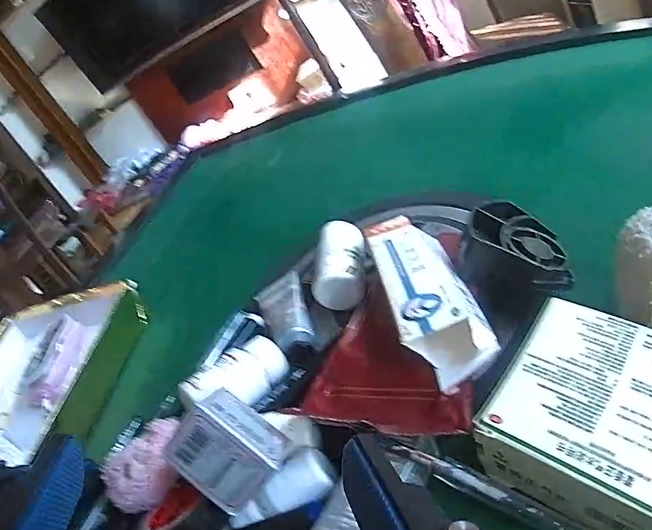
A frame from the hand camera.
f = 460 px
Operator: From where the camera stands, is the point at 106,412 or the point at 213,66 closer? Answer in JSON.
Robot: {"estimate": "point at 106,412"}
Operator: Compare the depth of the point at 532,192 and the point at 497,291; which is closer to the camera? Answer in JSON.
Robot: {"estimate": "point at 497,291"}
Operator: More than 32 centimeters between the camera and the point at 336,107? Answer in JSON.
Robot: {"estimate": true}
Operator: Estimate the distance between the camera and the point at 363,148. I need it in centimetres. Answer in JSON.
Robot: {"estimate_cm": 48.4}
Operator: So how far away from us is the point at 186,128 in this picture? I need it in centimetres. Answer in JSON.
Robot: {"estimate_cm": 251.1}
